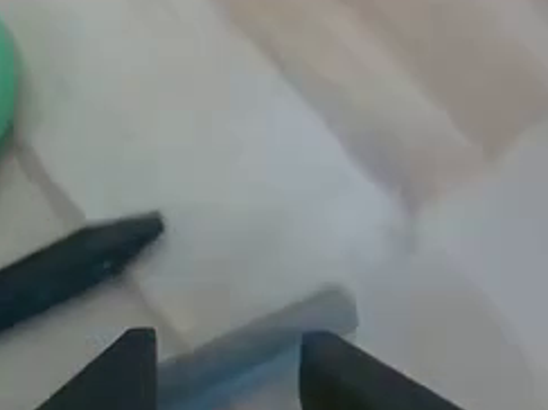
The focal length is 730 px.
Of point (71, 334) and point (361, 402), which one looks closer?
point (361, 402)

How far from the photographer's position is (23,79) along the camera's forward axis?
13.2 cm

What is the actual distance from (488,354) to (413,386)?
0.141 ft

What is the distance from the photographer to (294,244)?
12.9cm

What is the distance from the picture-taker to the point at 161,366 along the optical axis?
0.400 ft

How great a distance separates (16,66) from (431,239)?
7.8cm

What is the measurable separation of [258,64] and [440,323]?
5.5cm

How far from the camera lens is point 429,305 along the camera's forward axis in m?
0.13

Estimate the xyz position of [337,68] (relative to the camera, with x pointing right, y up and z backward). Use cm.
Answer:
(1.1, 2.4, -13.6)

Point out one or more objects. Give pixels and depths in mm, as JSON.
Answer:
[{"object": "grey pen", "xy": [253, 348], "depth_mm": 124}]

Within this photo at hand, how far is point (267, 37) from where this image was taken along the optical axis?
0.450ft

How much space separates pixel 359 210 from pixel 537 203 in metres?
0.03

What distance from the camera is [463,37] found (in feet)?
0.46

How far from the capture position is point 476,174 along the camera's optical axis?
0.13m

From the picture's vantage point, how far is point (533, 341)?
0.418 feet

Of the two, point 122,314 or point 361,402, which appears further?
point 122,314

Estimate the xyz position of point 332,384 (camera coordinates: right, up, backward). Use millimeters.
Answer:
(7, -22, -90)
